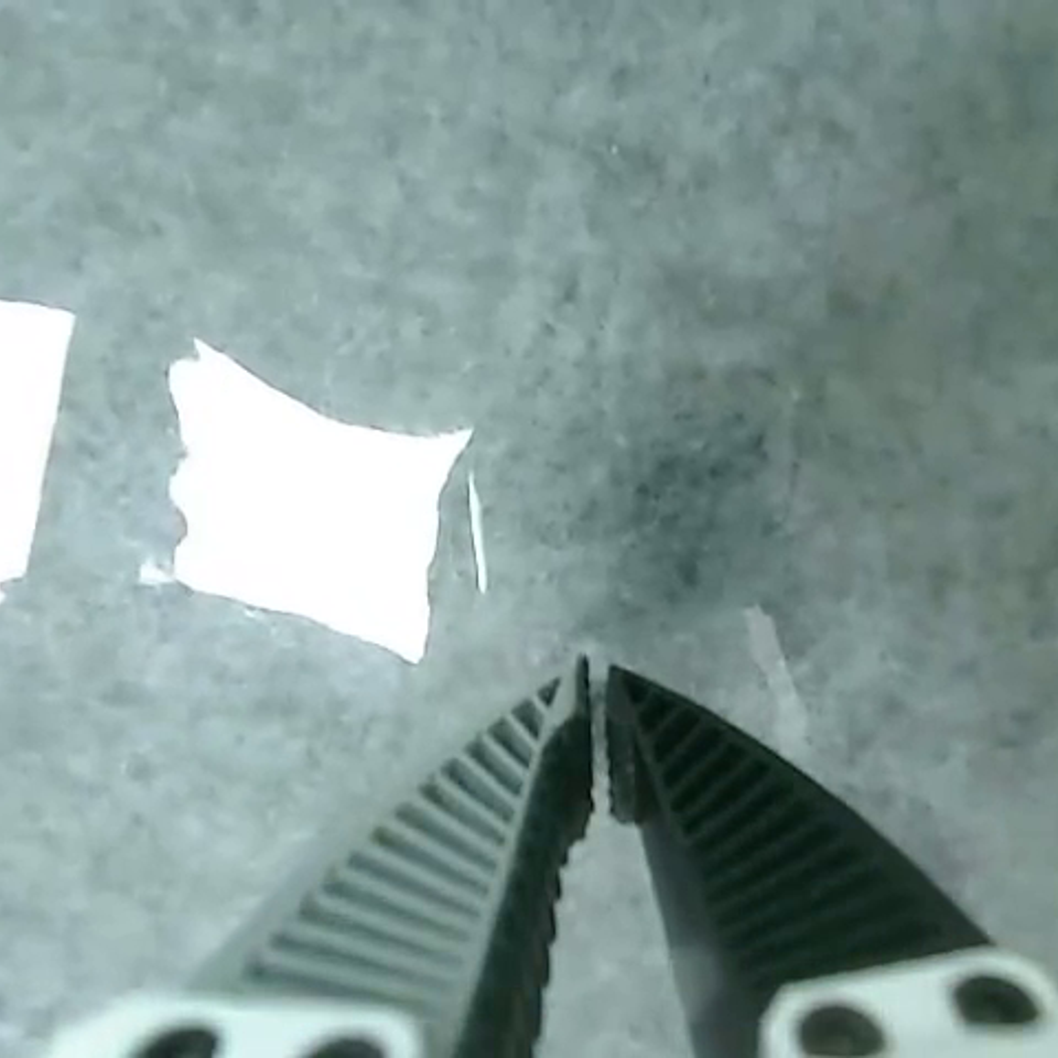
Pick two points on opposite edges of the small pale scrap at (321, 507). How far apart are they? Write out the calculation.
True size ≈ 3.1 cm
Edges: (184, 462), (435, 545)
Size in pixels = √((435 - 184)² + (545 - 462)²) = 264 px
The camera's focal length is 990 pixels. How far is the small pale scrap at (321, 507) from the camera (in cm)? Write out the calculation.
Distance = focal length · true size / size in pixels = 990 · 3.1 / 264 = 11.6 cm
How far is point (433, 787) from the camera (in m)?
0.102
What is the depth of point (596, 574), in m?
0.123
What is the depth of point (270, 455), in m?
0.118
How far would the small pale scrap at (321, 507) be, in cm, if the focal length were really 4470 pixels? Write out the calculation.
Distance = focal length · true size / size in pixels = 4470 · 3.1 / 264 = 52.5 cm
